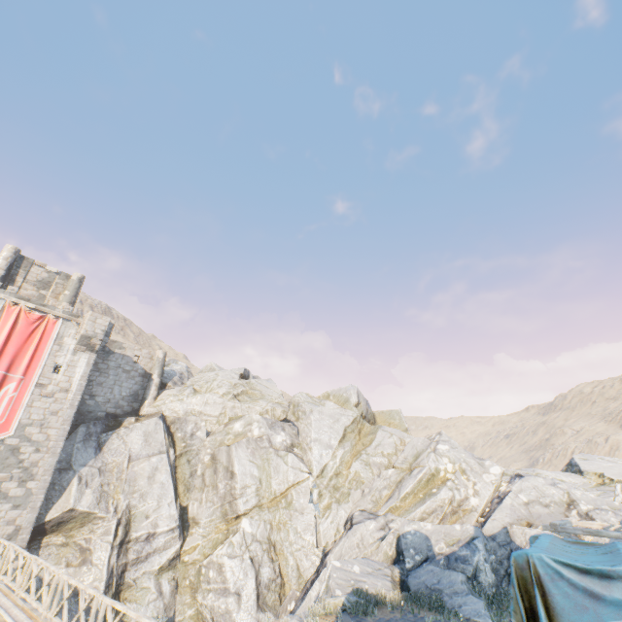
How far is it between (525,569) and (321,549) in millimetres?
17399

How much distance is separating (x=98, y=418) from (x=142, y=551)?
10.5m

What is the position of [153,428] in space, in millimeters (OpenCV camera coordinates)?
(-13013, 9649, 25625)

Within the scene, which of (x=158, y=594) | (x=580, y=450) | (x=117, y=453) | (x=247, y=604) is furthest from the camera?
(x=580, y=450)

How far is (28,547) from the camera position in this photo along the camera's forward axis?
18.7m

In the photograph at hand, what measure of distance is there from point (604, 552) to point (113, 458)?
90.2 feet

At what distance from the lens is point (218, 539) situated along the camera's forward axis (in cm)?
2095

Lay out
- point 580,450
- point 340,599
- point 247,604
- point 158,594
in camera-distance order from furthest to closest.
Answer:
point 580,450
point 158,594
point 247,604
point 340,599

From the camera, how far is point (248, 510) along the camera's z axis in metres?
21.7

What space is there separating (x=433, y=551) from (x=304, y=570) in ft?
27.8

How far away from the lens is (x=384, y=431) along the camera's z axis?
27219 mm

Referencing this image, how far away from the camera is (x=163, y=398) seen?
93.1 feet

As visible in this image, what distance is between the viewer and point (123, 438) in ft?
80.1

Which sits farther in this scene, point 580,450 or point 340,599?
point 580,450

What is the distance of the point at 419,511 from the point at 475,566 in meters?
4.31

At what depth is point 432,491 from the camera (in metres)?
19.0

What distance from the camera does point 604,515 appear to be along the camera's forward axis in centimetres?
1581

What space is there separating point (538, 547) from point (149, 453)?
25.7 m

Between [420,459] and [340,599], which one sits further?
[420,459]

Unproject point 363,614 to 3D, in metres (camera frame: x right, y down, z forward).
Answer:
(1.87, 10.73, 10.99)

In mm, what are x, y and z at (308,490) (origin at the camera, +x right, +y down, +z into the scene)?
(-175, 12883, 22344)

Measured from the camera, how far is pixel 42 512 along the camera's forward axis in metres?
19.5

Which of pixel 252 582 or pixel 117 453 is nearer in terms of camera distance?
pixel 252 582
